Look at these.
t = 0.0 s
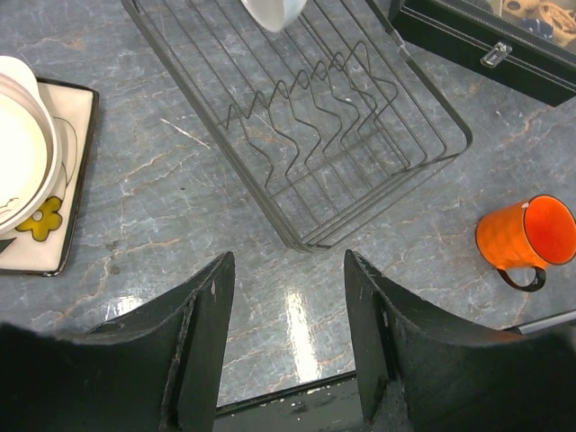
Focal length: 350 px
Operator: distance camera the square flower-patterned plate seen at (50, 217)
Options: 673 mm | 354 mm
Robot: 354 mm
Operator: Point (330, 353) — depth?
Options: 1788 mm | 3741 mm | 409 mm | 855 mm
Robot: 409 mm
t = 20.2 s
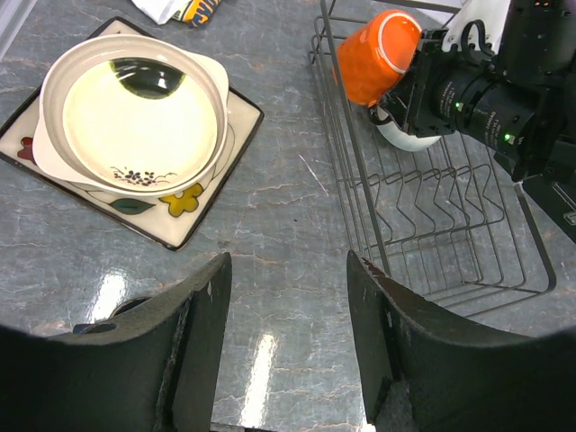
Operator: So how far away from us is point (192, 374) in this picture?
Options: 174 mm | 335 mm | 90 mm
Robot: 90 mm
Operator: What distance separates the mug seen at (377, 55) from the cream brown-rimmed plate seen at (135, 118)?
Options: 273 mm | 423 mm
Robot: 273 mm
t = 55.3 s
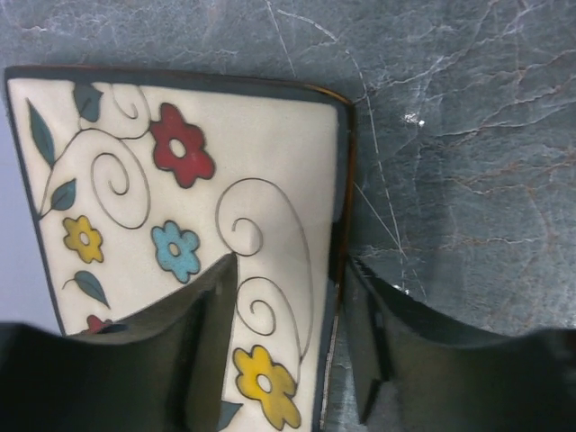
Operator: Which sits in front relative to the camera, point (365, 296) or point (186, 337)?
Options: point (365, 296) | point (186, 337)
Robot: point (186, 337)
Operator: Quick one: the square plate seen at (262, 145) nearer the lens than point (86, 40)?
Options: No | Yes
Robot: Yes
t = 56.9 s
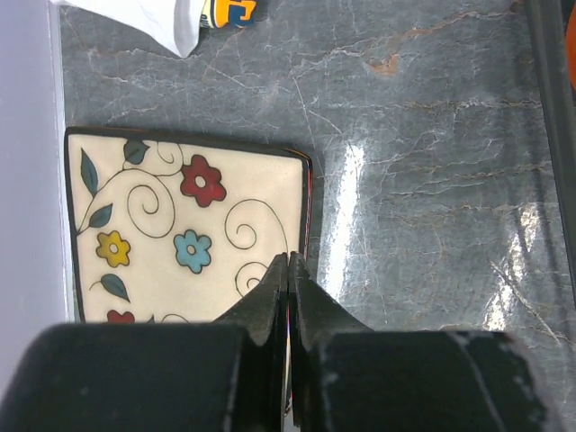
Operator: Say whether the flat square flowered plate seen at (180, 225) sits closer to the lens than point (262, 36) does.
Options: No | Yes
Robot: No
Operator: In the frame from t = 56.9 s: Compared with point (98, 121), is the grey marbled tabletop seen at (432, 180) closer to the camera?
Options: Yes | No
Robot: Yes
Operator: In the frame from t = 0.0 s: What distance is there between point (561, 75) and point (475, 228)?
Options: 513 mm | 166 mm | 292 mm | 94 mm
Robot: 292 mm
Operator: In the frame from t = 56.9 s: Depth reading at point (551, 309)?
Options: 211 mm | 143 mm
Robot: 211 mm
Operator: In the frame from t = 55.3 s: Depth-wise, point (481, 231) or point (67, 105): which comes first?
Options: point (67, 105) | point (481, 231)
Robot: point (481, 231)
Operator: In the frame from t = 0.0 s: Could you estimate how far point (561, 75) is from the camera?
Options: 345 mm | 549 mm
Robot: 549 mm
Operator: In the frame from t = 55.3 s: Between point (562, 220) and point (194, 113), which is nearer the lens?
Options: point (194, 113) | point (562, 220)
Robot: point (562, 220)
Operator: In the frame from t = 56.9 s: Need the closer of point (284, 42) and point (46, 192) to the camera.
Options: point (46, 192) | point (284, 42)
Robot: point (284, 42)
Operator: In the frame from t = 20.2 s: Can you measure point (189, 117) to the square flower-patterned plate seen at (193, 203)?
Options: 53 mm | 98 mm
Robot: 98 mm
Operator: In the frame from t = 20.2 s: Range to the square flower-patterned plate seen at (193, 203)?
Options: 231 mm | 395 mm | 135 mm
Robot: 395 mm
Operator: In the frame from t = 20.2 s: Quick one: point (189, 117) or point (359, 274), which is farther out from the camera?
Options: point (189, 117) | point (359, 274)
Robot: point (189, 117)
